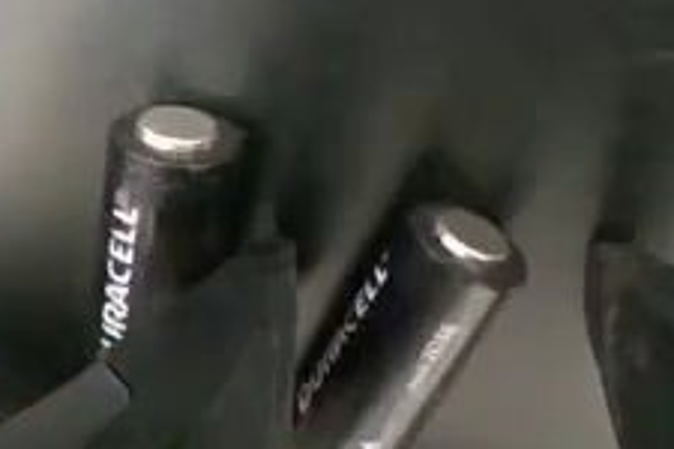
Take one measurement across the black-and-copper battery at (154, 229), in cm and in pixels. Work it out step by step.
Real size ≈ 1.4 cm
Edges: (103, 226), (241, 235)
Size in the image = √((241 − 103)² + (235 − 226)²) = 138 px
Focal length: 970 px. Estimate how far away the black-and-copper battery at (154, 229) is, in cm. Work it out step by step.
Depth = focal length × real size ÷ size in the image = 970 × 1.4 ÷ 138 = 9.8 cm
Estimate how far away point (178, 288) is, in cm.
9.9
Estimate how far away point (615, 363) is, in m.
0.10
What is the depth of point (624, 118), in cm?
10.0
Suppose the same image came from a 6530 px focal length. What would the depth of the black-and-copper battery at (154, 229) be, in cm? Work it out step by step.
Depth = focal length × real size ÷ size in the image = 6530 × 1.4 ÷ 138 = 66.2 cm
